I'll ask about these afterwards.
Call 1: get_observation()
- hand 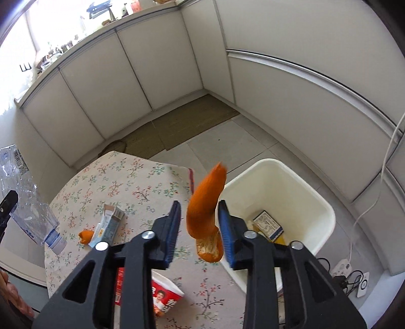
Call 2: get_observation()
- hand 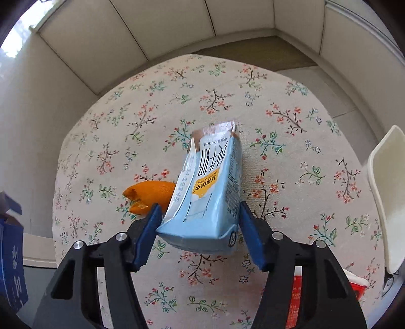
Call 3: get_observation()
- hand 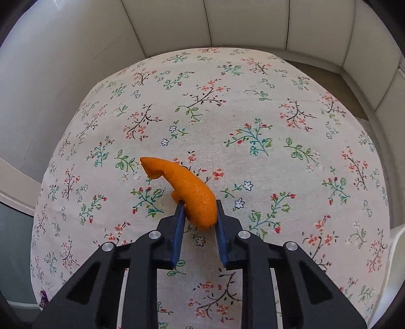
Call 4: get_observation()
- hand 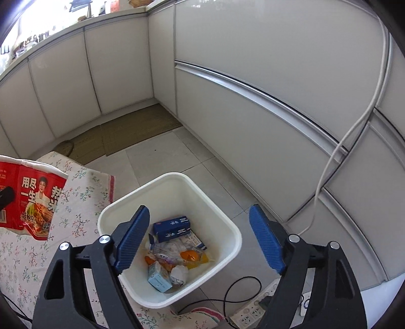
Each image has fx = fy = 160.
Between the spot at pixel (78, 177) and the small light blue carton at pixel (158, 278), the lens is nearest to the small light blue carton at pixel (158, 278).
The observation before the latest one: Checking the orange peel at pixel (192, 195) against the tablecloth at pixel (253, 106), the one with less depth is the orange peel.
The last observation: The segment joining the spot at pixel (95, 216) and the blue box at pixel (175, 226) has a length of 226 mm.
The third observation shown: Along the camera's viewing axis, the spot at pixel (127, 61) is 598 mm out.
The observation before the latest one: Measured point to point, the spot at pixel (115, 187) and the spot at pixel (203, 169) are 105 mm apart.
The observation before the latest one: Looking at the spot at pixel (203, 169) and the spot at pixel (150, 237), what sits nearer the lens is the spot at pixel (150, 237).
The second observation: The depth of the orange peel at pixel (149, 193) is 168 mm.
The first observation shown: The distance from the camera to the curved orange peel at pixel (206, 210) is 106 mm.
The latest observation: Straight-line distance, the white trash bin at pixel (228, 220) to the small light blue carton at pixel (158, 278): 215 mm.
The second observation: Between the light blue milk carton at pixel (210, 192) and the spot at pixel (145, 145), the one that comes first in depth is the light blue milk carton at pixel (210, 192).
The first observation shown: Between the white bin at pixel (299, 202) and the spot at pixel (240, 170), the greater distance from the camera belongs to the spot at pixel (240, 170).
